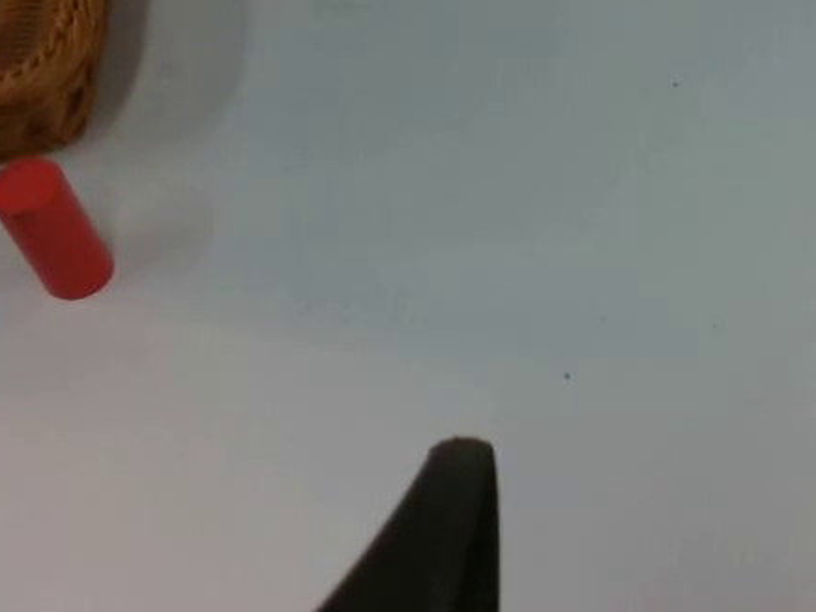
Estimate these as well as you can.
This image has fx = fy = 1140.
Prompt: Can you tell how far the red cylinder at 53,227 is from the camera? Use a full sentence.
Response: Along the camera's viewing axis, the red cylinder at 53,227 is 43 cm out.

